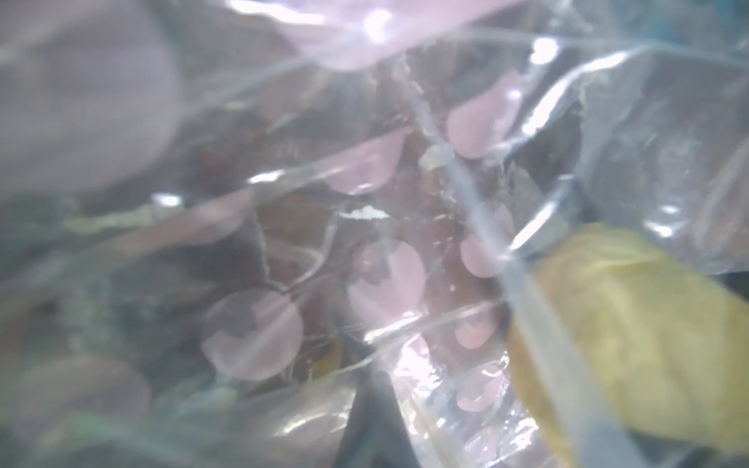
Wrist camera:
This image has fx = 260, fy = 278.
- Along the approach direction, how far must the gripper still advance to reach the zip-top bag at x=365, y=203? Tell me briefly.
- Something like 1.0 centimetres.
- vertical distance from gripper axis to the zip-top bag at x=365, y=203 (end-effector frame)? Tell me briefly.
- 6.0 centimetres up.
- Sideways distance, fingertips to the zip-top bag at x=365, y=203? Tell me briefly.
- Roughly 0.3 centimetres left.
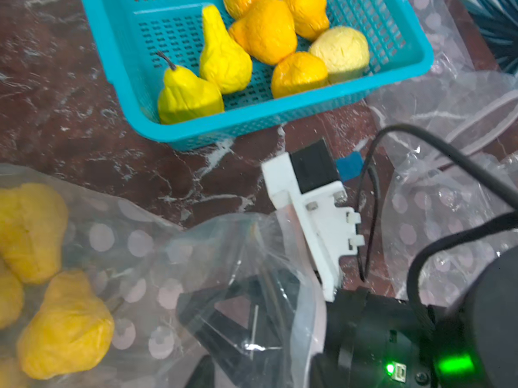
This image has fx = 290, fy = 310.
- Along the approach direction, how far must the gripper still advance to reach the zip-top bag at x=135, y=256? Tell me briefly.
- Something like 18.8 centimetres.
- Sideways distance, fingertips to the zip-top bag at x=135, y=256? Tell me briefly.
- Roughly 13.4 centimetres left.
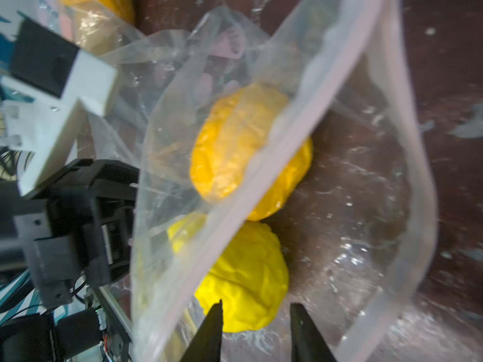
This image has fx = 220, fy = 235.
- Along the approach direction, how far must the gripper still advance to reach the yellow pear at x=245, y=278? Tell me briefly.
- Something like 2.8 centimetres.
- Sideways distance, fingertips to the yellow pear at x=245, y=278? Tell me briefly.
- Roughly 0.6 centimetres left.
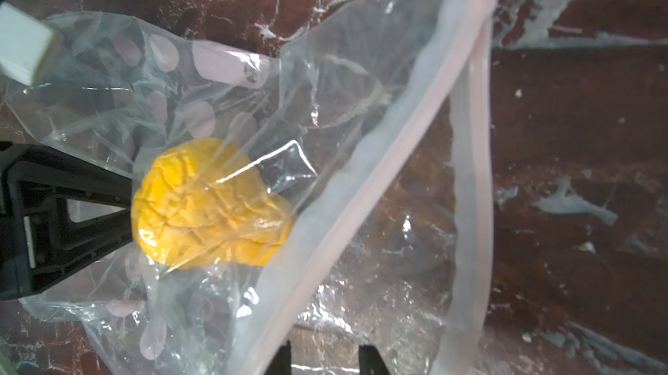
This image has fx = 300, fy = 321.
- Along the approach direction, how far must the gripper still advance to reach the pear at x=208, y=204? Tell me briefly.
- Something like 6.1 centimetres.
- Sideways distance, fingertips to the pear at x=208, y=204? Tell me briefly.
- Roughly 5.5 centimetres left.
